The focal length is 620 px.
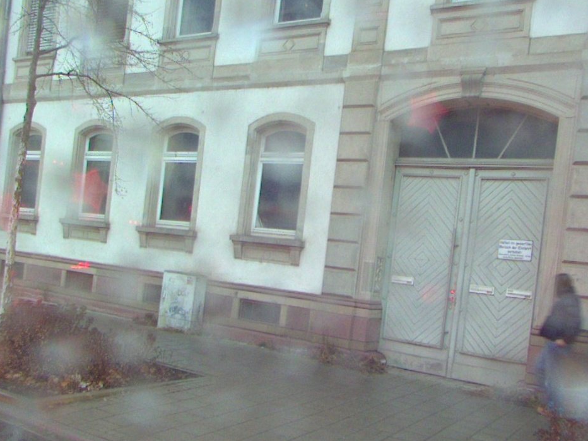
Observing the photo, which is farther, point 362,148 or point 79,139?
point 79,139

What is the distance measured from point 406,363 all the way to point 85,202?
8133 millimetres

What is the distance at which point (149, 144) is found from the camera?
41.9ft

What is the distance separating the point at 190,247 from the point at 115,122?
3381mm

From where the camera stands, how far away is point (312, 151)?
10.6m

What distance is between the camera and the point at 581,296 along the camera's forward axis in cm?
731

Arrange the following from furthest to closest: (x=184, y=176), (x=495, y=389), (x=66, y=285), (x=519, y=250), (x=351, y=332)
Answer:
(x=66, y=285), (x=184, y=176), (x=351, y=332), (x=519, y=250), (x=495, y=389)

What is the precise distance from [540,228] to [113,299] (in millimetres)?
8325

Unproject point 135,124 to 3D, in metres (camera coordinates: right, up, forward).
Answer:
(-3.26, 1.88, 13.05)

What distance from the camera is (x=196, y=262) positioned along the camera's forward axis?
38.6 feet

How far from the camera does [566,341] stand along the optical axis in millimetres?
7198

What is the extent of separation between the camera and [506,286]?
913 centimetres

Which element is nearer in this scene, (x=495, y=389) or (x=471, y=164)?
(x=495, y=389)

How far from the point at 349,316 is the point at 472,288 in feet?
6.36

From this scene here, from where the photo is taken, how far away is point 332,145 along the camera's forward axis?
34.4 feet

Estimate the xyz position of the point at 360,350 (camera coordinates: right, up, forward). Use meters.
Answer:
(1.05, -1.98, 9.70)

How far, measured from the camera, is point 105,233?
517 inches

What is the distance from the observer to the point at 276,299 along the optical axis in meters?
10.7

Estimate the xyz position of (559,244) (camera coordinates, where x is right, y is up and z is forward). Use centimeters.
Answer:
(359, -32, 842)

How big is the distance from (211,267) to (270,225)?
139 centimetres

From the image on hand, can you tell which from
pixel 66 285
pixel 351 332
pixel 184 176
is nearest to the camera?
pixel 351 332

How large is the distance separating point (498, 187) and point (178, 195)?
6070 mm

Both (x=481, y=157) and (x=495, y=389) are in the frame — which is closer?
(x=495, y=389)
